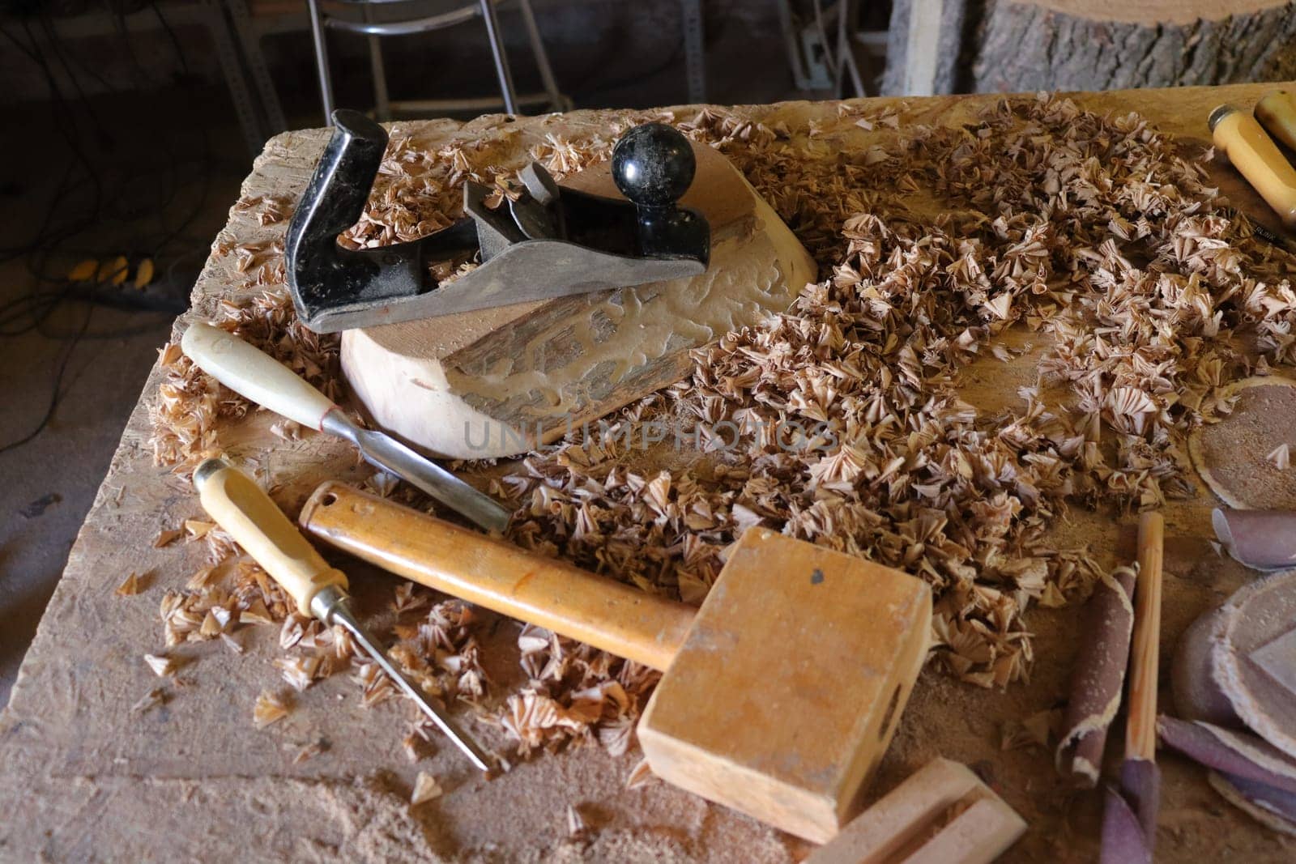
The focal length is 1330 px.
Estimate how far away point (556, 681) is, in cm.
63.3
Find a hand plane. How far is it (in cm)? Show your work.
Pixel: (492, 239)
Edge pixels: (285, 254), (705, 219)
Span in pixels = sqrt((705 - 285)^2 + (254 - 219)^2) = 421 px
True span ≈ 23.1 cm
Distance = focal length * true span / span in pixels = 1330 * 23.1 / 421 = 73.0 cm
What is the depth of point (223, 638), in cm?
66.2
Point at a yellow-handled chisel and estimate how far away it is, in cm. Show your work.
Pixel: (304, 576)
Edge pixels: (201, 464), (489, 770)
Span in pixels = sqrt((489 - 201)^2 + (770 - 464)^2) = 420 px
True span ≈ 20.6 cm
Distance = focal length * true span / span in pixels = 1330 * 20.6 / 420 = 65.2 cm
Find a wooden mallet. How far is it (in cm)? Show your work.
Pixel: (725, 660)
Edge pixels: (304, 509), (896, 721)
Span in pixels = sqrt((896 - 304)^2 + (721 - 509)^2) = 629 px
True span ≈ 27.4 cm
Distance = focal length * true span / span in pixels = 1330 * 27.4 / 629 = 57.9 cm
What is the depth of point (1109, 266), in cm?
80.7
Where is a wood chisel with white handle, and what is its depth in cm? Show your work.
Pixel: (328, 419)
Edge pixels: (185, 333), (507, 525)
Span in pixels = sqrt((507 - 185)^2 + (525 - 333)^2) = 375 px
True span ≈ 20.7 cm
Distance = focal length * true span / span in pixels = 1330 * 20.7 / 375 = 73.4 cm
